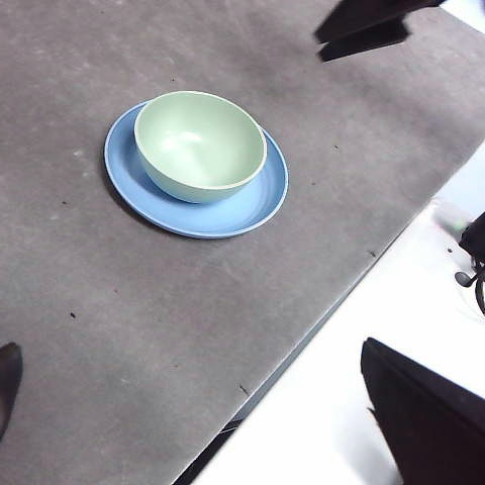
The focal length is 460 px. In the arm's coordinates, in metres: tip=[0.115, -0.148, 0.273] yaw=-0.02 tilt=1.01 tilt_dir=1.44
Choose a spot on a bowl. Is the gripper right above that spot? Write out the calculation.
Bowl: at (199, 146)
Going straight down, the gripper lands: below the image
Offset right in the image ≈ 0.047 m
Offset up in the image ≈ 0.355 m
Image right, in the arm's axes = (cos(yaw), sin(yaw)) = (cos(-0.02), sin(-0.02)) = (1.000, -0.020)
Image up, in the arm's axes = (-sin(yaw), cos(yaw)) = (0.020, 1.000)
Move = offset right · image right + offset up · image up = 0.047 · (1.000, -0.020) + 0.355 · (0.020, 1.000) = (0.054, 0.354) m
New position = tip + move = (0.115, -0.148) + (0.054, 0.354) = (0.169, 0.206) m
Distance to move = √(0.054² + 0.354²) = 0.358 m
Lined up (within 0.02 m)? 0.358 ≥ 0.02, so no
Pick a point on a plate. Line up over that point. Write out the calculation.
Plate: at (252, 208)
Going straight down, the gripper lands: below the image
Offset right in the image ≈ 0.104 m
Offset up in the image ≈ 0.274 m
Image right, in the arm's axes = (cos(yaw), sin(yaw)) = (cos(-0.02), sin(-0.02)) = (1.000, -0.020)
Image up, in the arm's axes = (-sin(yaw), cos(yaw)) = (0.020, 1.000)
Move = offset right · image right + offset up · image up = 0.104 · (1.000, -0.020) + 0.274 · (0.020, 1.000) = (0.109, 0.272) m
New position = tip + move = (0.115, -0.148) + (0.109, 0.272) = (0.224, 0.124) m
Distance to move = √(0.109² + 0.272²) = 0.293 m
Already lined up (within 0.02 m)? 0.293 ≥ 0.02, so no
